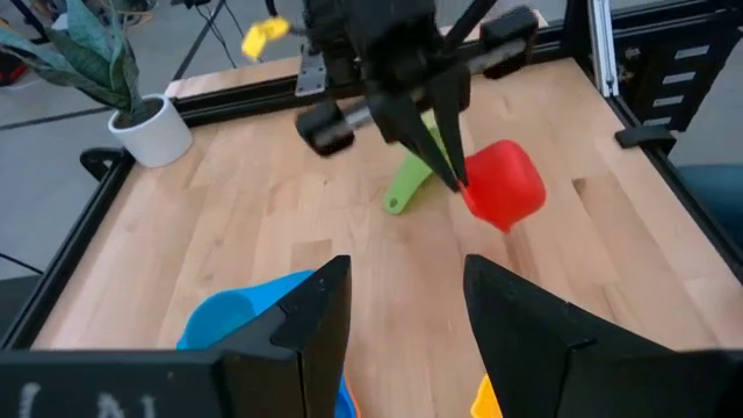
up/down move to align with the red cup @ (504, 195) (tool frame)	down: 3.0 centimetres
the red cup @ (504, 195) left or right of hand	right
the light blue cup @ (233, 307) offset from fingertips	left: 15.2 centimetres, down: 16.2 centimetres and forward: 22.5 centimetres
